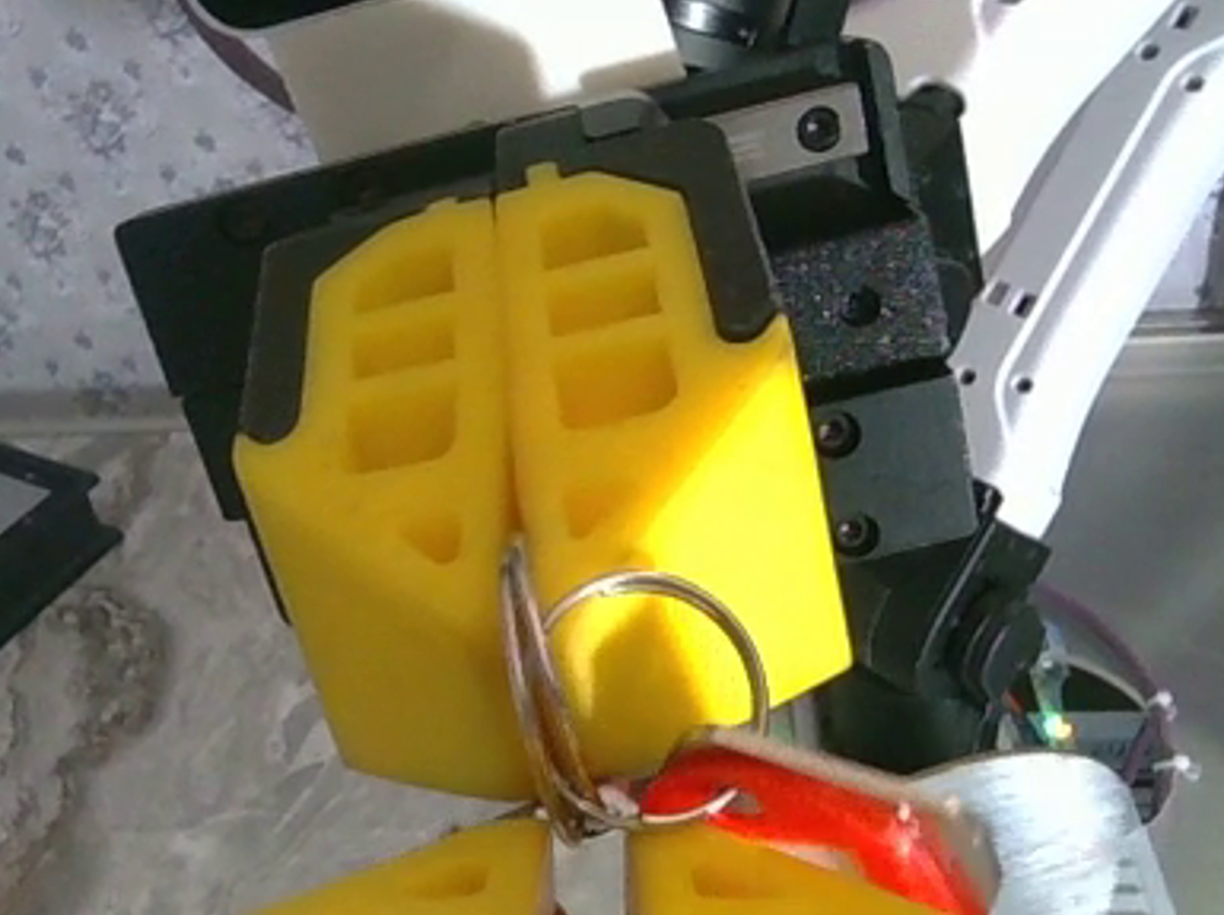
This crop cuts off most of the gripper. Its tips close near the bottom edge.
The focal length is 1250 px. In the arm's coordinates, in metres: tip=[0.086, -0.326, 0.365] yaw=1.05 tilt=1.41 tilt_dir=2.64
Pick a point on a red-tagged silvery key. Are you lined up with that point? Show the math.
Red-tagged silvery key: pixel (809, 814)
Going straight down, the gripper lands at: (586, 890)
Offset right in the image ~ 0.017 m
Offset up in the image ~ 0.003 m
Image right, in the arm's axes = (cos(yaw), sin(yaw)) = (cos(1.05), sin(1.05)) = (0.498, 0.867)
Image up, in the arm's axes = (-sin(yaw), cos(yaw)) = (-0.867, 0.498)
Move = offset right * image right + offset up * image up = 0.017 * (0.498, 0.867) + 0.003 * (-0.867, 0.498) = (0.006, 0.016) m
Target = tip + move = (0.086, -0.326) + (0.006, 0.016) = (0.092, -0.310) m
Distance to move = sqrt(0.006**2 + 0.016**2) = 0.017 m
Lined up (within 0.02 m)? 0.017 < 0.02, so yes
